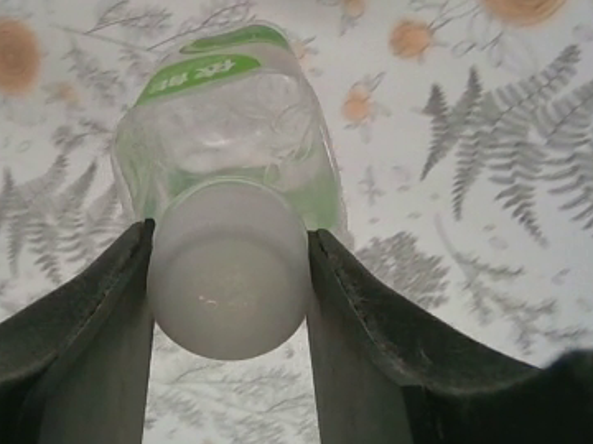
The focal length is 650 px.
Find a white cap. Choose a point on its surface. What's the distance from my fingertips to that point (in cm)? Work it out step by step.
Where the fingertips would meet: pixel (231, 238), depth ≈ 14.9 cm
White cap: pixel (229, 285), depth ≈ 11.9 cm
Ahead = object depth - fingertip depth = 11.9 - 14.9 = -3.0 cm
Right of the fingertips ≈ 0.0 cm
Down from the fingertips ≈ 0.5 cm
Total distance = √(ahead² + right² + down²) = √((-3.0)² + 0.0² + 0.5²) = 3.0 cm
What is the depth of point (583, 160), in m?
0.308
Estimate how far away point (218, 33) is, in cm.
35.2
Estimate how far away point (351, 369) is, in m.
0.084
